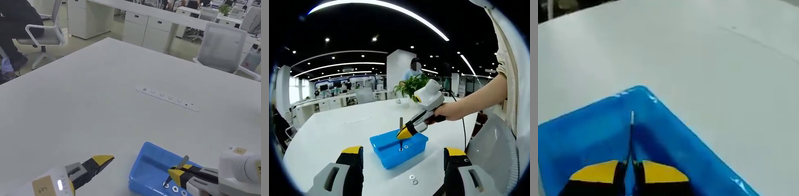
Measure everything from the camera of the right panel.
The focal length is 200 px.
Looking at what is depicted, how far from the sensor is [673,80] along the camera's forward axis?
0.974 feet

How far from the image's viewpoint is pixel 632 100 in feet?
0.65

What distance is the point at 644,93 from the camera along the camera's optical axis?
0.635 feet

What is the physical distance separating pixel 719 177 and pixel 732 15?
0.53 m

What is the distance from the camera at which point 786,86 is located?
284 mm

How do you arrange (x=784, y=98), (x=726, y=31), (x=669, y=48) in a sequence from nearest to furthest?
(x=784, y=98), (x=669, y=48), (x=726, y=31)

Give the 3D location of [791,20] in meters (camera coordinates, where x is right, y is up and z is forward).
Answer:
(0.437, 0.235, 0.539)

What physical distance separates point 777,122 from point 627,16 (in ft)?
1.59

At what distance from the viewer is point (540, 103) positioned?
0.807 feet

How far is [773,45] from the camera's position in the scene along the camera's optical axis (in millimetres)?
390

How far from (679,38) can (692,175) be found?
0.31 metres

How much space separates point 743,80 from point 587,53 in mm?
296

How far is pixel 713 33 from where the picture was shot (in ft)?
1.41

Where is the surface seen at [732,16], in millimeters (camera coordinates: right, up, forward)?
(201, 235, 533)

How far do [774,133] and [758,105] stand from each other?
50 millimetres

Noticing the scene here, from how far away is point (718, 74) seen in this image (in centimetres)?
30.9

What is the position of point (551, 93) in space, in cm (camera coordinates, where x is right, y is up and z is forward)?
(-18.0, 0.2, 26.5)

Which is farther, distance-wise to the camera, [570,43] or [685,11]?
[685,11]

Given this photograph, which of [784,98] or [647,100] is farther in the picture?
[784,98]

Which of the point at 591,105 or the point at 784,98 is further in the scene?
the point at 784,98

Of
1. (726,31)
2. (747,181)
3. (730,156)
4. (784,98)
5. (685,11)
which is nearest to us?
(747,181)

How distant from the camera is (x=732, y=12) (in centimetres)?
55.9
